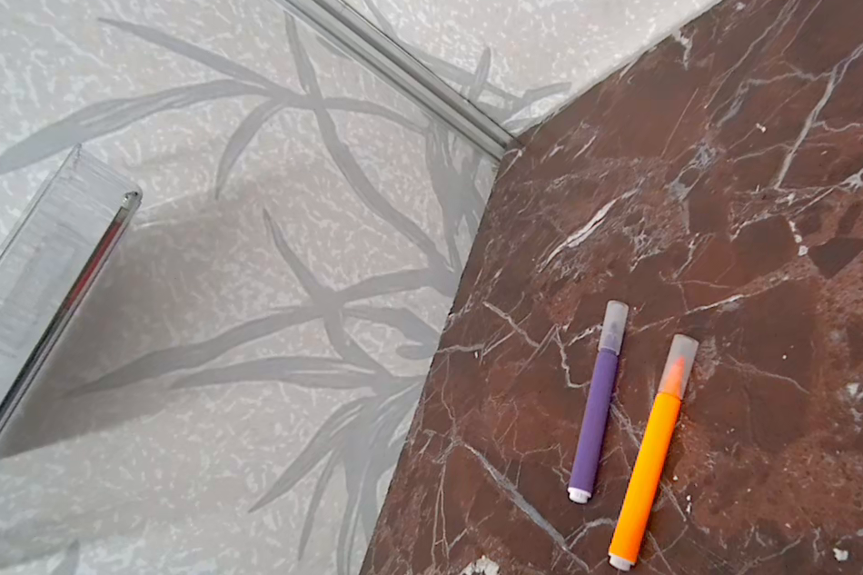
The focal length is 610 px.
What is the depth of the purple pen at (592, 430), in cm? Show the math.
Real size ≈ 13.8 cm
Endpoints: (578, 503), (619, 301)
Size in pixels = √((619 − 578)² + (503 − 301)²) = 206 px
Depth = focal length × real size / size in pixels = 610 × 13.8 / 206 = 40.9 cm
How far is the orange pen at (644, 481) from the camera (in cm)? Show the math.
Real size ≈ 13.5 cm
Endpoints: (619, 568), (687, 337)
Size in pixels = √((687 − 619)² + (568 − 337)²) = 241 px
Depth = focal length × real size / size in pixels = 610 × 13.5 / 241 = 34.2 cm
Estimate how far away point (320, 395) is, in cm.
69.1
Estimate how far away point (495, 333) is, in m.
0.60
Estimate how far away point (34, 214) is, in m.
0.47
